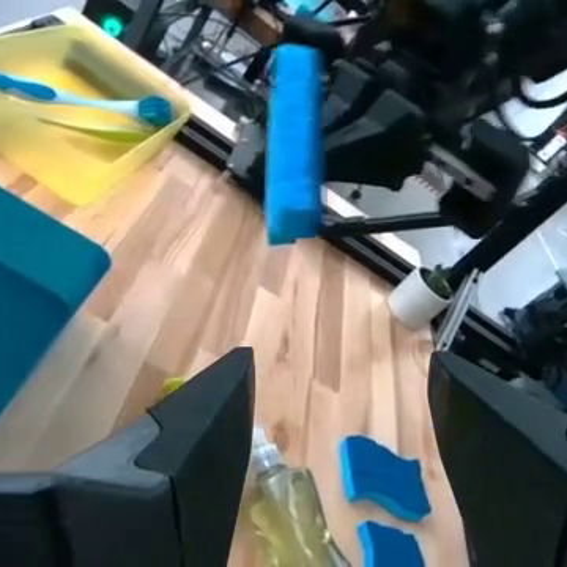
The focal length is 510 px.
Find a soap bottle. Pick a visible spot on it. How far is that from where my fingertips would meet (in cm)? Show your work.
Where the fingertips would meet: at (352, 377), depth ≈ 11.0 cm
Soap bottle: at (287, 512), depth ≈ 39.6 cm
Forward = object depth - fingertip depth = 39.6 - 11.0 = 28.6 cm
Right of the fingertips ≈ -2.4 cm
Down from the fingertips ≈ 15.6 cm
Distance = √(forward² + right² + down²) = √(28.6² + (-2.4)² + 15.6²) = 32.7 cm
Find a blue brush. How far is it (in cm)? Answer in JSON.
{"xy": [150, 109], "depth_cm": 66.5}
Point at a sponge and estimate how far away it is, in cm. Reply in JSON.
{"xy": [381, 474], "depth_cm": 53.4}
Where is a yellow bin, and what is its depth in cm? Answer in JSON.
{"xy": [66, 55], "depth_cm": 69.5}
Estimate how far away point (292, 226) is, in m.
0.192
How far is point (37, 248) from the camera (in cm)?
42.9
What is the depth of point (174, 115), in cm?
69.6
